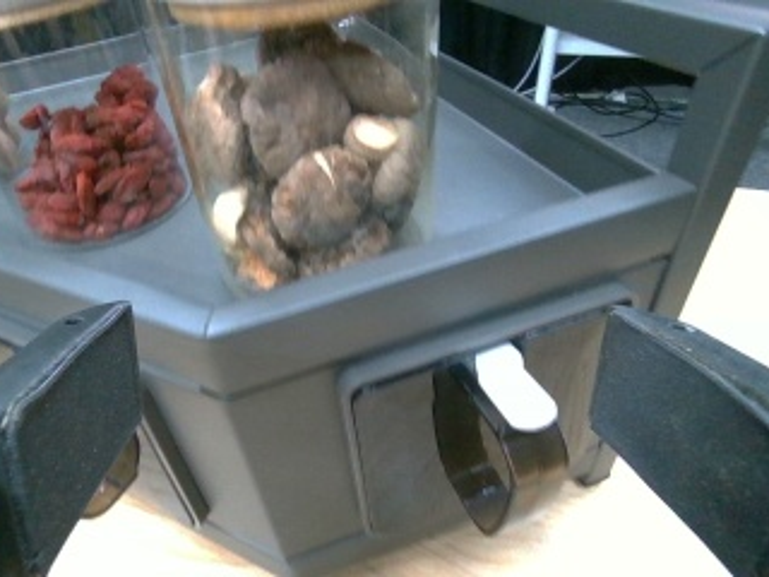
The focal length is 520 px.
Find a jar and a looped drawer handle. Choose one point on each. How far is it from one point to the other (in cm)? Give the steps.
Jar: at (299, 78), depth: about 10.9 cm
Looped drawer handle: at (508, 477), depth: about 13.3 cm
Gap across the image: about 10.6 cm
Depth gap = 13.3 - 10.9 = 2.4 cm
Total distance = sqrt(gap across the image^2 + depth gap^2) = sqrt(10.6^2 + 2.4^2) = 10.9 cm
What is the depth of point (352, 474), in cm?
15.8
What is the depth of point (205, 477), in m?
0.163
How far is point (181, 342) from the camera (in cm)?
11.4
